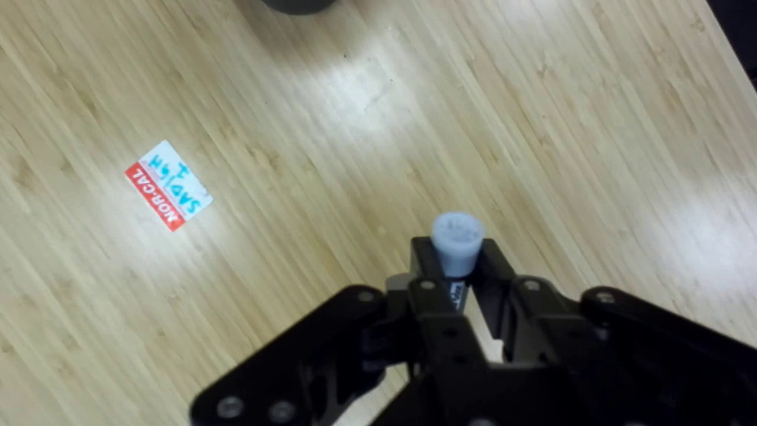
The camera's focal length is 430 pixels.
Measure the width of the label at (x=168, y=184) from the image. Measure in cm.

5

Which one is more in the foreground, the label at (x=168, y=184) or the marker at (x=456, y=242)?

marker

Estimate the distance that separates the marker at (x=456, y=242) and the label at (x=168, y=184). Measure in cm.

22

